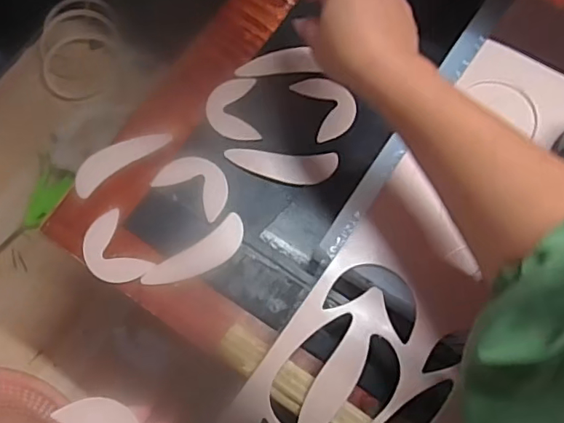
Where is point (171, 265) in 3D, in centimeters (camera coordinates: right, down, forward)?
(-10.0, 4.8, 45.0)

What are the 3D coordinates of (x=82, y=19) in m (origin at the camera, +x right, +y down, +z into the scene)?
(-0.349, -0.333, 0.882)

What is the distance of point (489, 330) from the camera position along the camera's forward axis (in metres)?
0.32

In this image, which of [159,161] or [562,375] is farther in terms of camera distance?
[159,161]

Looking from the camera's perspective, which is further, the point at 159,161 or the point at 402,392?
the point at 159,161

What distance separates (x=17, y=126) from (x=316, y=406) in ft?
2.16

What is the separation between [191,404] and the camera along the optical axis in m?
0.64

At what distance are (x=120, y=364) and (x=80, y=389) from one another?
0.207ft

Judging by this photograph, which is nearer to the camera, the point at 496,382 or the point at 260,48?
the point at 496,382

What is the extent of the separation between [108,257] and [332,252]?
7.77 inches

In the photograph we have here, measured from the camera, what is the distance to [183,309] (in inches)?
17.27

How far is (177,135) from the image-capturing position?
1.631 ft

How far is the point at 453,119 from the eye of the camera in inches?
14.07

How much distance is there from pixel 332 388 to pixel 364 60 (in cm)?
24.1

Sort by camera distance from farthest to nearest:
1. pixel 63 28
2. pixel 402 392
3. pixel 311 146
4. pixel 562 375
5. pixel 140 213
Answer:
pixel 63 28 → pixel 311 146 → pixel 140 213 → pixel 402 392 → pixel 562 375

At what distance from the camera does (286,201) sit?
48.3cm

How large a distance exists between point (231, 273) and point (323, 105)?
0.20 metres

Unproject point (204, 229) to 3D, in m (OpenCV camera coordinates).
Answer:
(-0.072, 0.017, 0.462)

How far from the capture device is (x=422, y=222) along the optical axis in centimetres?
44.1

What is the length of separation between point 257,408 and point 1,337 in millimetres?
438

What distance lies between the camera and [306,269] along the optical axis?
45.6 centimetres

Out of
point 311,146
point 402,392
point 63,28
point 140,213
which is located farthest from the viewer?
point 63,28

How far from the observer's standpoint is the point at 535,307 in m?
0.30
